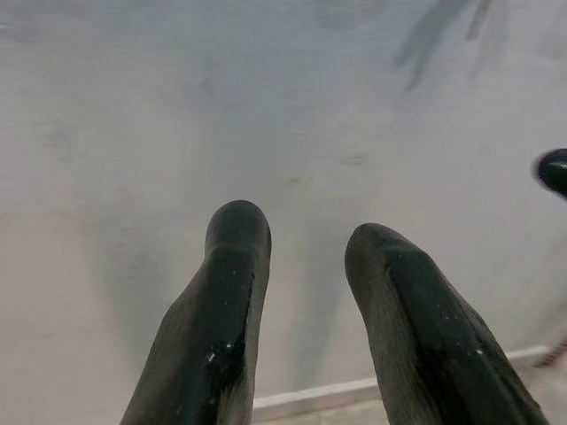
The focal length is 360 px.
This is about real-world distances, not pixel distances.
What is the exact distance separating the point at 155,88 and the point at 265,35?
0.342ft

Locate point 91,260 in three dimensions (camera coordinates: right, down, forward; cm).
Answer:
(-22.1, 5.5, 40.8)

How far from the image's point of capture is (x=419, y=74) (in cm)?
35.6

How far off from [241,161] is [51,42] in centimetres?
18.3

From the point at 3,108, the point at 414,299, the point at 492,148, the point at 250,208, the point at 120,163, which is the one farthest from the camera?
the point at 492,148

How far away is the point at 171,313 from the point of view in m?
0.06

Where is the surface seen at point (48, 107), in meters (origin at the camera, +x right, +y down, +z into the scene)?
(-0.197, -0.087, 0.297)

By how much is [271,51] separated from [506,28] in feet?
0.77

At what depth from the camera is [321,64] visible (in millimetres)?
327

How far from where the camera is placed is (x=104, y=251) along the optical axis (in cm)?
40.4

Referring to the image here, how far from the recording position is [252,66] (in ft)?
1.03

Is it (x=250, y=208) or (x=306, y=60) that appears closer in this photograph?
(x=250, y=208)

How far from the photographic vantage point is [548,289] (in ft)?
2.56

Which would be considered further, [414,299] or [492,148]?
[492,148]

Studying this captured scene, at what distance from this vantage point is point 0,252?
1.227 ft

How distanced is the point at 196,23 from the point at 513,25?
0.30 meters

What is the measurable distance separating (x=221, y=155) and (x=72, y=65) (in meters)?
0.14

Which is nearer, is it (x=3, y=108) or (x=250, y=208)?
(x=250, y=208)

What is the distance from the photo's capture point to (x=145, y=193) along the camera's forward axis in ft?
1.21

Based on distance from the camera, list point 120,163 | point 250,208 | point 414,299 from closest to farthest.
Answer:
point 414,299 < point 250,208 < point 120,163

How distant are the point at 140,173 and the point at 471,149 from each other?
38.2 cm

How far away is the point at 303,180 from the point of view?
406mm

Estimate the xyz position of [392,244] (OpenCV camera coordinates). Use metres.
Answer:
(0.024, 0.007, 0.079)
